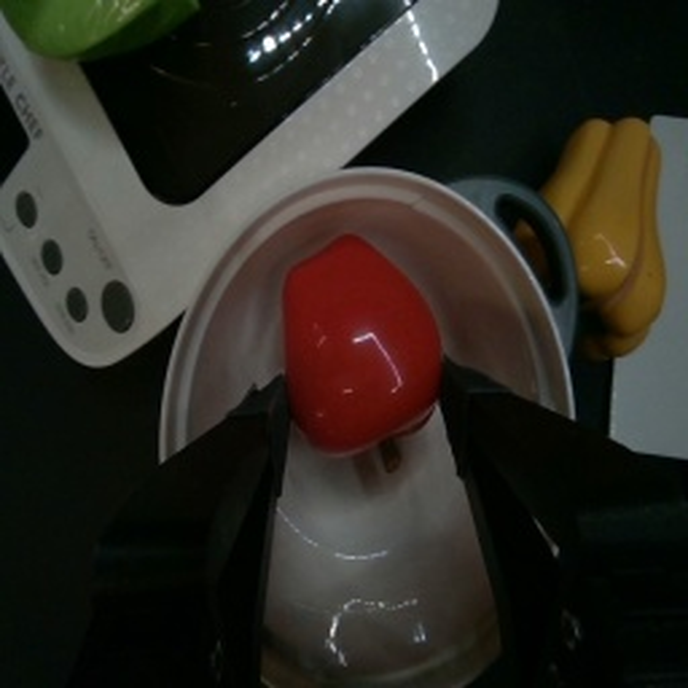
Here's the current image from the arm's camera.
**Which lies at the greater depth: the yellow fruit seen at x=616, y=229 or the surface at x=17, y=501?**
surface at x=17, y=501

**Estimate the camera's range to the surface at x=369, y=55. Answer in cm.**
13.7

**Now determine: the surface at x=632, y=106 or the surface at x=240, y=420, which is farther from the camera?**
surface at x=632, y=106

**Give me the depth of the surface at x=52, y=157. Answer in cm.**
13.4

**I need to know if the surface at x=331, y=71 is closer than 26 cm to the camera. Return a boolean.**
true

